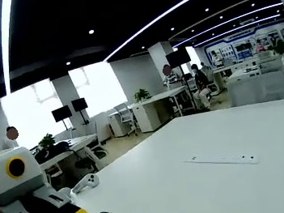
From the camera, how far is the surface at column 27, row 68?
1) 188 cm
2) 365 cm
2)
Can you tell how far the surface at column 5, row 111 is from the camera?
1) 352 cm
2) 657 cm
1)
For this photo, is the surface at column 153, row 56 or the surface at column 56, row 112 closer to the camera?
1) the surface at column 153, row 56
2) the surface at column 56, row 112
2)
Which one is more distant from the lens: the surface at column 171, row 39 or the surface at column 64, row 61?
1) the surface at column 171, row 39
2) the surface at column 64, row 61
1)
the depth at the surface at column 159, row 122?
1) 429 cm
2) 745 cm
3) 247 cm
1)
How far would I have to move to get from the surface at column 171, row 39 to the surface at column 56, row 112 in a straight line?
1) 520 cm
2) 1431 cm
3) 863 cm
1)
